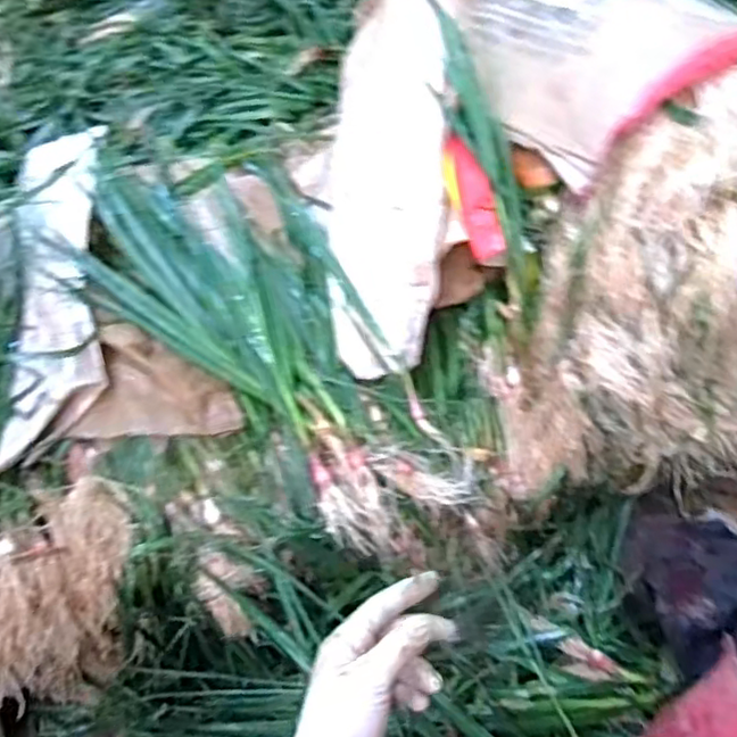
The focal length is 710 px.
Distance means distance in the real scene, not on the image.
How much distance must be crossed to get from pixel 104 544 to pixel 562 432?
0.46 metres

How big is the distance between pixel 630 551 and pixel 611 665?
0.434 ft

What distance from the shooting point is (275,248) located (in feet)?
2.70

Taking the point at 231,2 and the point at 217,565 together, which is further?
the point at 231,2

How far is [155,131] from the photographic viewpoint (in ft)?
3.69

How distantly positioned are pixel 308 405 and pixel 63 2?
1026 mm

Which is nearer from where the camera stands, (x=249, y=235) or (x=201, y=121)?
(x=249, y=235)

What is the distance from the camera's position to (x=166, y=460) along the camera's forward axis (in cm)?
68.1

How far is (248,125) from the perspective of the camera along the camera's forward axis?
3.663 ft

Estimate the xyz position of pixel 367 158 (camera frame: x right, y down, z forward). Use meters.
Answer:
(0.003, -0.236, 0.835)

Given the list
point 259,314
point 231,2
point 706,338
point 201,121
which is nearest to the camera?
point 706,338

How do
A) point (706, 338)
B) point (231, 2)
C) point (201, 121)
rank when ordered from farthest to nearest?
point (231, 2)
point (201, 121)
point (706, 338)

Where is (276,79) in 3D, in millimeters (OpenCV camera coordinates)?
(-133, -433, 1132)

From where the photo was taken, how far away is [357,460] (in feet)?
2.19

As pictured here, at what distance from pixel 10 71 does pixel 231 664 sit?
1.05 meters

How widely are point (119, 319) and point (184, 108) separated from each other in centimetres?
56.7

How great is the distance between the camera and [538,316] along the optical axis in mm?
732

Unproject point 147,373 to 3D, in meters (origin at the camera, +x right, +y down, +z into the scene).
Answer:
(-0.211, 0.008, 0.707)

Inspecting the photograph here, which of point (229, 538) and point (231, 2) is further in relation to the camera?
point (231, 2)

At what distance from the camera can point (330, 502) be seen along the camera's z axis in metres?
0.66

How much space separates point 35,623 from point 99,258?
1.150ft

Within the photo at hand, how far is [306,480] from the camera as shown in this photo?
2.219 ft

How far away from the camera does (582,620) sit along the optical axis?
2.466ft
